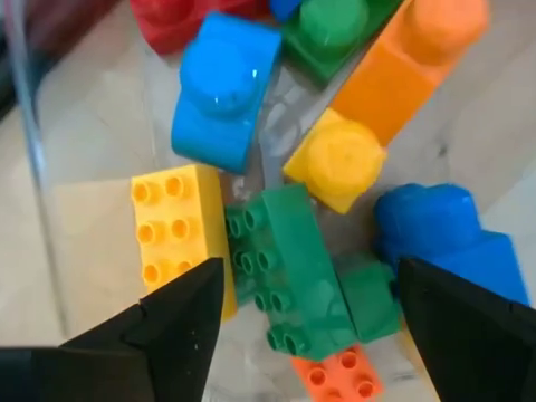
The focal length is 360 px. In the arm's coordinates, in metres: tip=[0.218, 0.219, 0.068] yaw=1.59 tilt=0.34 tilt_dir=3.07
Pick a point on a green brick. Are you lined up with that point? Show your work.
Green brick: pixel (284, 268)
Going straight down, the gripper lands at: (299, 254)
Offset right in the image ≈ -0.006 m
Offset up in the image ≈ -0.005 m
Image right, in the arm's axes = (cos(yaw), sin(yaw)) = (cos(1.59), sin(1.59)) = (-0.019, 1.000)
Image up, in the arm's axes = (-sin(yaw), cos(yaw)) = (-1.000, -0.019)
Move = offset right × image right + offset up × image up = -0.006 × (-0.019, 1.000) + (-0.005) × (-1.000, -0.019) = (0.005, -0.006) m
Goal = tip + move = (0.218, 0.219) + (0.005, -0.006) = (0.223, 0.213) m
Length of the move = √(0.005² + (-0.006)²) = 0.008 m
Lined up (within 0.02 m)? 0.008 < 0.02, so yes
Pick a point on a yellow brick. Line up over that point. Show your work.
Yellow brick: pixel (166, 228)
Going straight down, the gripper lands at: (299, 254)
Offset right in the image ≈ -0.053 m
Offset up in the image ≈ 0.010 m
Image right, in the arm's axes = (cos(yaw), sin(yaw)) = (cos(1.59), sin(1.59)) = (-0.019, 1.000)
Image up, in the arm's axes = (-sin(yaw), cos(yaw)) = (-1.000, -0.019)
Move = offset right × image right + offset up × image up = -0.053 × (-0.019, 1.000) + 0.010 × (-1.000, -0.019) = (-0.009, -0.053) m
Goal = tip + move = (0.218, 0.219) + (-0.009, -0.053) = (0.209, 0.166) m
Length of the move = √((-0.009)² + (-0.053)²) = 0.054 m
Lined up before moving (within 0.02 m)? 0.054 ≥ 0.02, so no
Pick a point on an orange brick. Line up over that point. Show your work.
Orange brick: pixel (423, 50)
Going straight down, the gripper lands at: (299, 254)
Offset right in the image ≈ 0.046 m
Offset up in the image ≈ 0.076 m
Image right, in the arm's axes = (cos(yaw), sin(yaw)) = (cos(1.59), sin(1.59)) = (-0.019, 1.000)
Image up, in the arm's axes = (-sin(yaw), cos(yaw)) = (-1.000, -0.019)
Move = offset right × image right + offset up × image up = 0.046 × (-0.019, 1.000) + 0.076 × (-1.000, -0.019) = (-0.077, 0.045) m
Goal = tip + move = (0.218, 0.219) + (-0.077, 0.045) = (0.141, 0.264) m
Length of the move = √((-0.077)² + 0.045²) = 0.089 m
Lined up before moving (within 0.02 m)? 0.089 ≥ 0.02, so no
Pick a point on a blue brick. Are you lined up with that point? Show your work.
Blue brick: pixel (219, 86)
Going straight down, the gripper lands at: (299, 254)
Offset right in the image ≈ -0.029 m
Offset up in the image ≈ 0.062 m
Image right, in the arm's axes = (cos(yaw), sin(yaw)) = (cos(1.59), sin(1.59)) = (-0.019, 1.000)
Image up, in the arm's axes = (-sin(yaw), cos(yaw)) = (-1.000, -0.019)
Move = offset right × image right + offset up × image up = -0.029 × (-0.019, 1.000) + 0.062 × (-1.000, -0.019) = (-0.061, -0.030) m
Goal = tip + move = (0.218, 0.219) + (-0.061, -0.030) = (0.157, 0.189) m
Length of the move = √((-0.061)² + (-0.030)²) = 0.068 m
Lined up (within 0.02 m)? 0.068 ≥ 0.02, so no
